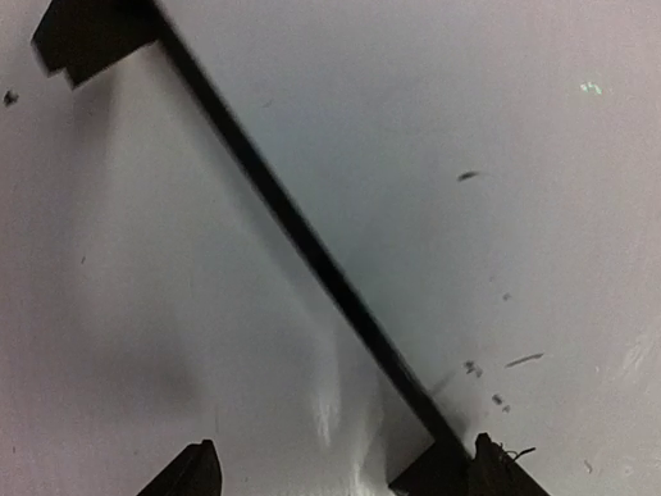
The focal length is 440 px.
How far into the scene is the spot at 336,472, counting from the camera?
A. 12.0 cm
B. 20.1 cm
A. 12.0 cm
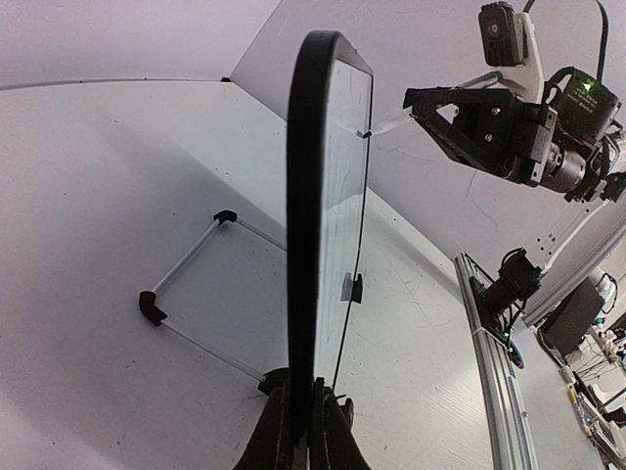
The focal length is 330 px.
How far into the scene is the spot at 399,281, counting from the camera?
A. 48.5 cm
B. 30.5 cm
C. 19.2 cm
A. 48.5 cm
